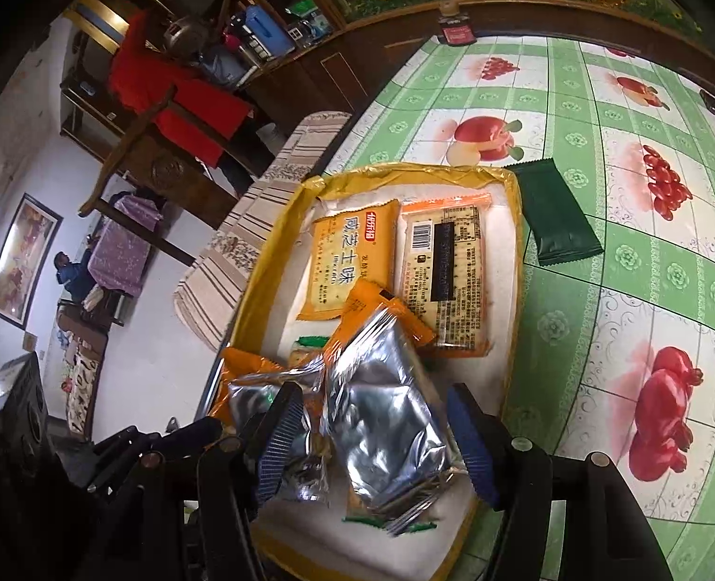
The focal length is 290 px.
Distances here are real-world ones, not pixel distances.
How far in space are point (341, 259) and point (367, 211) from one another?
0.046 metres

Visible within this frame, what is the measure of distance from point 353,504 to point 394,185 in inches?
9.43

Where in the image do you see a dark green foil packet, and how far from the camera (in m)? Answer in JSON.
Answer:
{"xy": [559, 223], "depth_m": 0.168}

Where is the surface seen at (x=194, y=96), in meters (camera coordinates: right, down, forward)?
(-0.635, -0.761, 0.804)

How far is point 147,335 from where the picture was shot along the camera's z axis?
2.153 meters

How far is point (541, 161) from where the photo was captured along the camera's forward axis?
0.192m

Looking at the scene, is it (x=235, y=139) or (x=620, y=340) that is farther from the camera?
(x=235, y=139)

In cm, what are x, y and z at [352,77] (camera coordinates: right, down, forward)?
(-4.0, -102.4, 111.8)

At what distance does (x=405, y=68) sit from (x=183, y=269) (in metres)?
2.407

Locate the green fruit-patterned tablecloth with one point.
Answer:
[647,365]

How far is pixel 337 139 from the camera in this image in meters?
0.332

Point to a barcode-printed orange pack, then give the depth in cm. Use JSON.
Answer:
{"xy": [446, 275], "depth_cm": 17.8}

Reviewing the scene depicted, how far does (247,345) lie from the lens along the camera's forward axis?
0.220m

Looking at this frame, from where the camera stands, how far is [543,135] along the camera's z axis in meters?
0.209

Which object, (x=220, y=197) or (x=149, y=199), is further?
(x=149, y=199)

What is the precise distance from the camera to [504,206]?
0.624ft

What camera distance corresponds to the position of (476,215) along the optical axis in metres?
0.185

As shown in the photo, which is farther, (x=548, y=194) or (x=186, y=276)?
(x=186, y=276)

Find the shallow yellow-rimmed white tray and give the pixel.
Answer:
[514,290]

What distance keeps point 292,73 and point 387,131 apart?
117.2 cm

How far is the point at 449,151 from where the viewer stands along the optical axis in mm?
253
